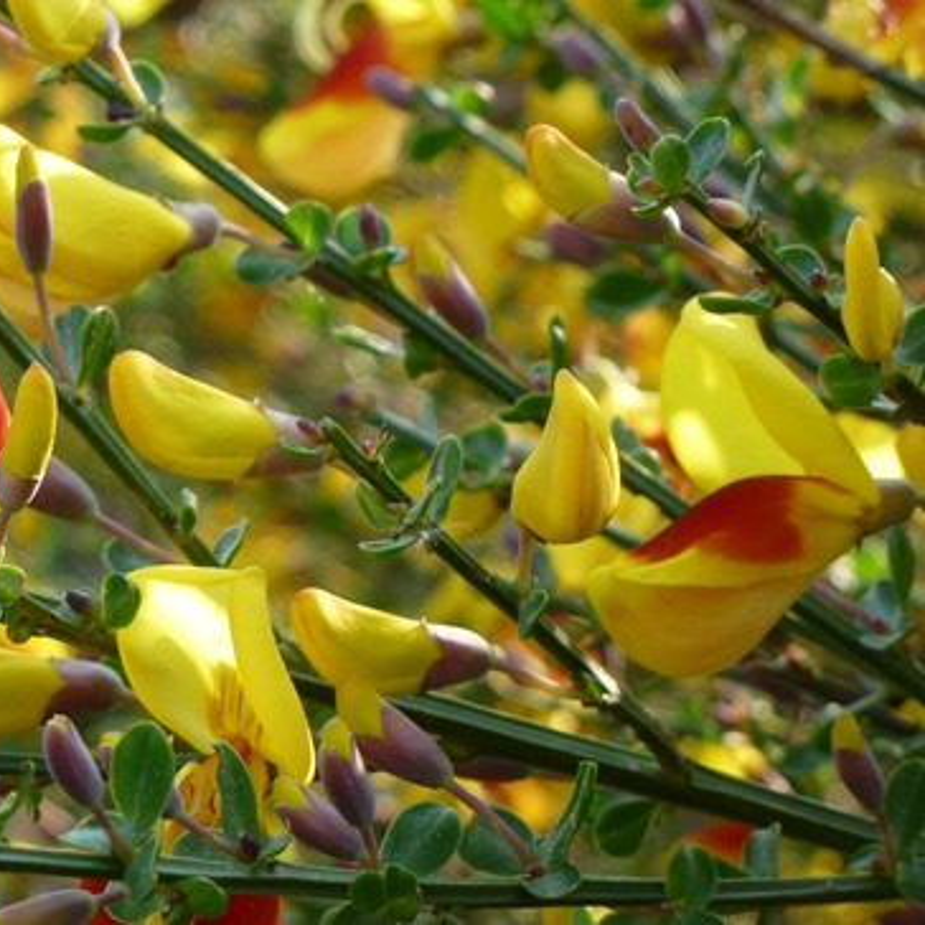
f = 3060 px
Depth of the flower bud at (567, 471) from the viewer? Tell me briefly.

10.3 inches or so.

Checking: how far is the flower bud at (567, 471) from the dark green stem segment at (219, 872)? Tell me briefly.

Looks like 1.8 inches.

What's the actual width across the flower bud at (567, 471)? Answer in a sentence.

I'd say 0.3 inches.

